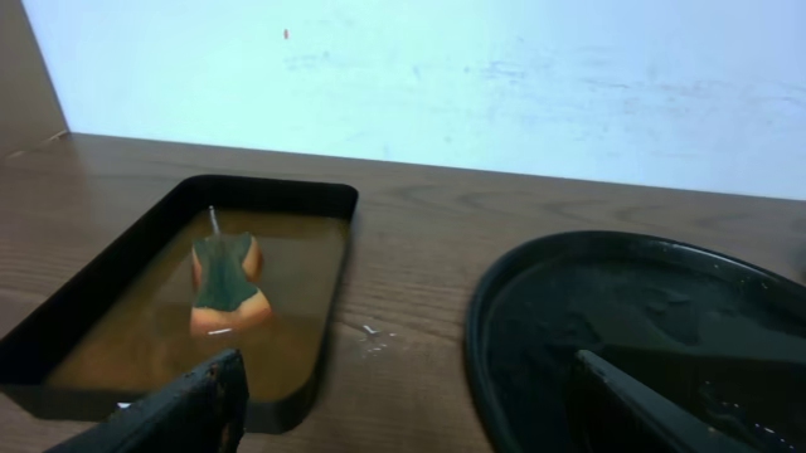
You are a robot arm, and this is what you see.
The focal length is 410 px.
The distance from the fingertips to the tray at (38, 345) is 28.9 cm.
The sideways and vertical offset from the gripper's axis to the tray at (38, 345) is 23.5 cm left and 11.0 cm down.
